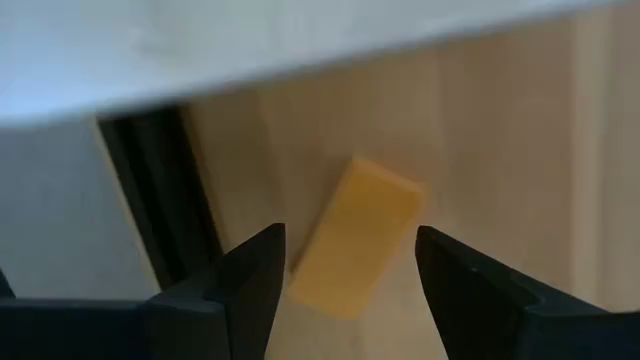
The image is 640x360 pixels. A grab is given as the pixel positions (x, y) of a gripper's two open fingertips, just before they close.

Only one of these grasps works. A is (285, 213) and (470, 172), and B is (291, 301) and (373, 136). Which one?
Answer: B

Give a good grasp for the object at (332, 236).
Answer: [[292, 207], [411, 266]]

